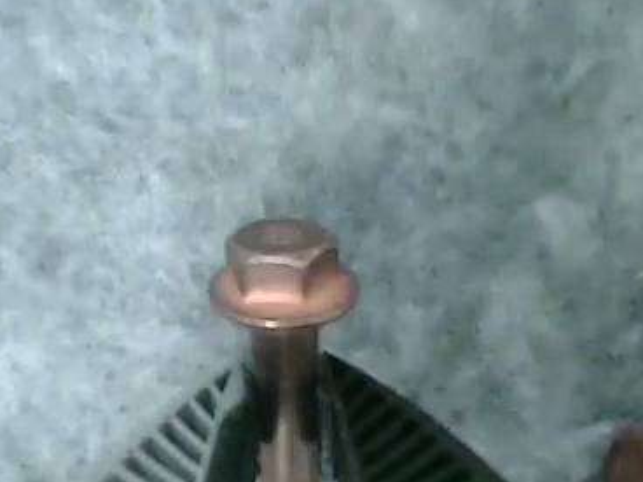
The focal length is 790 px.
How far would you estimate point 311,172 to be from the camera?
0.15 m

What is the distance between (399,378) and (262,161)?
1.87 inches

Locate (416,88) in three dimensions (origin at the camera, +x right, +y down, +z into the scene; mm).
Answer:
(18, -28, 147)

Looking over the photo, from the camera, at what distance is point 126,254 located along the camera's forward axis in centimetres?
14.3

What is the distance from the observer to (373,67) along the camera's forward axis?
0.15m

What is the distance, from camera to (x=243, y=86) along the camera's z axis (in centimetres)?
14.6

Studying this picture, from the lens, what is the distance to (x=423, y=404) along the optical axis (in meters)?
0.15

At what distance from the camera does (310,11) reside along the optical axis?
0.15 meters

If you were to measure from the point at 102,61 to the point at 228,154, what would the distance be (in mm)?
27

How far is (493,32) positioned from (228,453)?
0.09 m

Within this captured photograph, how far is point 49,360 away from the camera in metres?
0.14

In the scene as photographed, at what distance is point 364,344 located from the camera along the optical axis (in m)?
0.14

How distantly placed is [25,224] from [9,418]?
3.5 cm

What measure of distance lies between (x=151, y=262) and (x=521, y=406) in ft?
0.24

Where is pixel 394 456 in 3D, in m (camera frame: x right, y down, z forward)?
(0.010, 0.029, 0.103)

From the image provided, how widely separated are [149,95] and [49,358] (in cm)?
5.1

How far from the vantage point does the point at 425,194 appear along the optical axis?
0.482 feet

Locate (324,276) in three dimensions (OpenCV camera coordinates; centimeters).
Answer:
(0.0, 0.5, 10.9)
